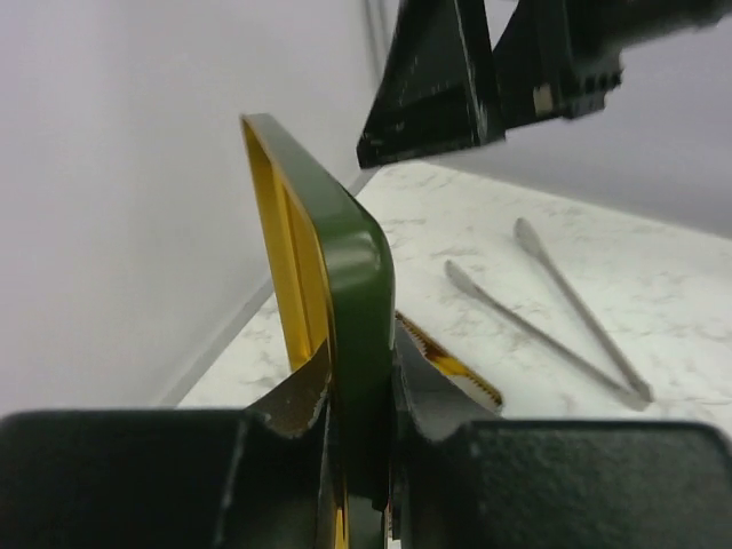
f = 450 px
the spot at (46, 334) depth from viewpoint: 41.4 cm
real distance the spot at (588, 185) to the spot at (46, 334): 69.8 cm
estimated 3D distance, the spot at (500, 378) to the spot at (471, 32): 41.8 cm
